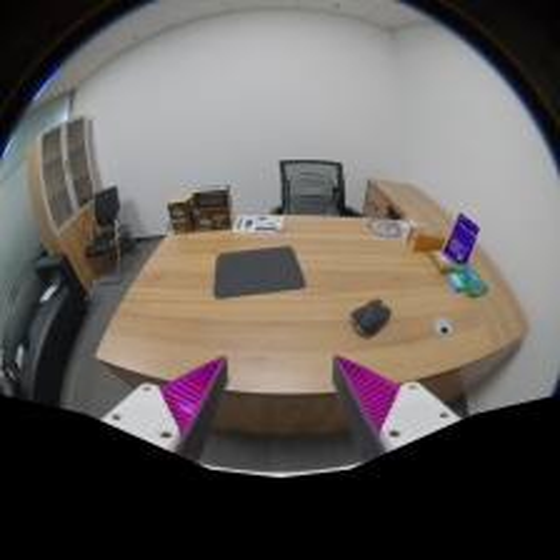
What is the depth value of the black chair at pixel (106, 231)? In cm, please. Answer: 188.0 cm
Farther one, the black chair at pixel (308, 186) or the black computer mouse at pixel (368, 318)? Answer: the black chair
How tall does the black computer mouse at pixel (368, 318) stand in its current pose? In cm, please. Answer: 4.8 cm
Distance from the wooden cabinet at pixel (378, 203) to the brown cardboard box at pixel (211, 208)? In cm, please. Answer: 113.0 cm
